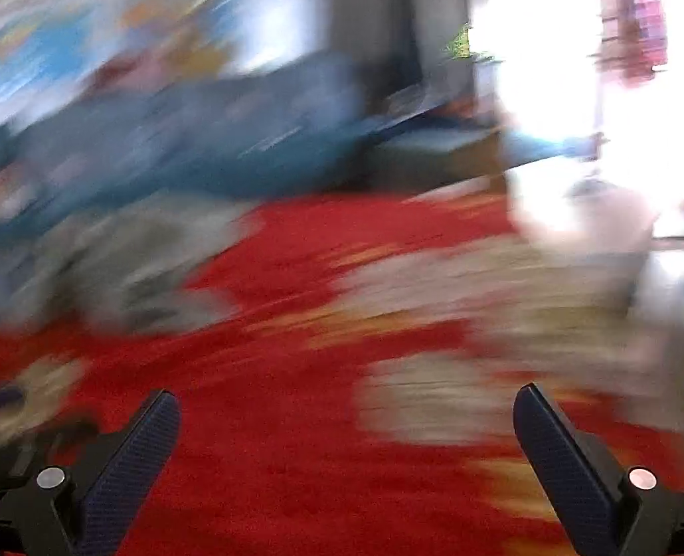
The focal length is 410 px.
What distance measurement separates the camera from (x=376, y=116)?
2.841m

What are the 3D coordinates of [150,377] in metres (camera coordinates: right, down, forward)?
(-0.178, 0.092, 0.343)

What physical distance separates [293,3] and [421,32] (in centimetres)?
107.4

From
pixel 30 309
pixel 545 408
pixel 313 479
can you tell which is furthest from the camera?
pixel 30 309

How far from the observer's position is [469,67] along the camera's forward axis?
249.8 centimetres

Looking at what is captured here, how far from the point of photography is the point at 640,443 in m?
0.223

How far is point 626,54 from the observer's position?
5.584ft

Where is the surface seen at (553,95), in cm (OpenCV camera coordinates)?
(139.7, -121.0, 225.7)

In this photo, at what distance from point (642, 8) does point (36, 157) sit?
3.949m

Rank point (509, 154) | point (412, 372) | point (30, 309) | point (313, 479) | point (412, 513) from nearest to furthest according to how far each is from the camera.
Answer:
1. point (412, 513)
2. point (313, 479)
3. point (412, 372)
4. point (30, 309)
5. point (509, 154)

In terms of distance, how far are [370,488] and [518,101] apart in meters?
2.887

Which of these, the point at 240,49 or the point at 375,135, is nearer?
the point at 375,135

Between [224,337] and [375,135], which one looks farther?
[375,135]

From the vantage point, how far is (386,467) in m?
0.251

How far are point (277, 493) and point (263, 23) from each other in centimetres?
321.9

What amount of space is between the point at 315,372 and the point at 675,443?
304mm

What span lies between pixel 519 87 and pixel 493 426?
2.818 metres

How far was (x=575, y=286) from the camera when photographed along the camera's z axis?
404 mm

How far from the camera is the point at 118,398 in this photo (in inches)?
12.56

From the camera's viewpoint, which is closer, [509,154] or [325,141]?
[509,154]

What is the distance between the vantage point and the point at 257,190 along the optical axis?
191.5cm

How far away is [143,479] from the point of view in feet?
0.257

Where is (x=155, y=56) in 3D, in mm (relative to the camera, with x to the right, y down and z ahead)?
(-1272, -1516, 2289)
